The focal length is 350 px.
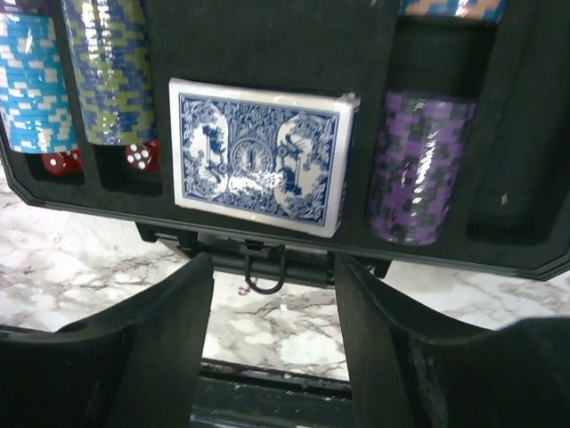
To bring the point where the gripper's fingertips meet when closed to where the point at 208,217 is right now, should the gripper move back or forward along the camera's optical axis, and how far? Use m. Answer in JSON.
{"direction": "forward", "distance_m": 0.054}

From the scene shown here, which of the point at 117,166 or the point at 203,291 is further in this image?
the point at 117,166

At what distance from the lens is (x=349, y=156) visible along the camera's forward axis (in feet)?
0.547

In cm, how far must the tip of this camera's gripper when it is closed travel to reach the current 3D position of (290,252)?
10.1

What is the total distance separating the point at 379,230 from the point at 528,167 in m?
0.087

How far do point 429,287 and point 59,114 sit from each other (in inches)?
10.30

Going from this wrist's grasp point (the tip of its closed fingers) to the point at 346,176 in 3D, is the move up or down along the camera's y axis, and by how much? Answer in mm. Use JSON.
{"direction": "up", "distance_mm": 39}

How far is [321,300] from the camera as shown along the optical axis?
0.278 m

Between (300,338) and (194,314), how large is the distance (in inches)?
7.85

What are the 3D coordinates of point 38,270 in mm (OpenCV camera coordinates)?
(-235, 51, 326)

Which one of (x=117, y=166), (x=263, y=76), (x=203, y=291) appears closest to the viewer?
(x=203, y=291)

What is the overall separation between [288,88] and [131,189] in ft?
0.375

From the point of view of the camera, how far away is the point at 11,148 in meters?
0.193

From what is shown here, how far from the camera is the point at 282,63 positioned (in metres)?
0.160

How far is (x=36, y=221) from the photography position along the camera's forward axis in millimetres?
300

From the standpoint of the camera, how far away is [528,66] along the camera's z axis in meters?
0.162

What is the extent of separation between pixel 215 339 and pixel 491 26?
11.82 inches

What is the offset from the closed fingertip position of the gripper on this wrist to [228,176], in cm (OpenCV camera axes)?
(-2.5, -4.0, 3.0)

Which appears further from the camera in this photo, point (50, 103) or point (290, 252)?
point (290, 252)

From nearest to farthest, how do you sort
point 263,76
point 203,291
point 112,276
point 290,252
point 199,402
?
1. point 203,291
2. point 263,76
3. point 290,252
4. point 112,276
5. point 199,402

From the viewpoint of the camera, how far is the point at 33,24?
167 millimetres

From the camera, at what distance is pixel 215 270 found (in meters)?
0.264

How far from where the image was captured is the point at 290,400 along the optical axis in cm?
33.6

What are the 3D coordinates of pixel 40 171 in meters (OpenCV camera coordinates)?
(-0.158, -0.029, 0.220)

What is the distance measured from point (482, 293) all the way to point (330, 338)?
12.2 centimetres

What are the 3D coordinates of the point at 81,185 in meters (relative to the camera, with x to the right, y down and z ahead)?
(-0.127, -0.019, 0.213)

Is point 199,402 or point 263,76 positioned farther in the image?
point 199,402
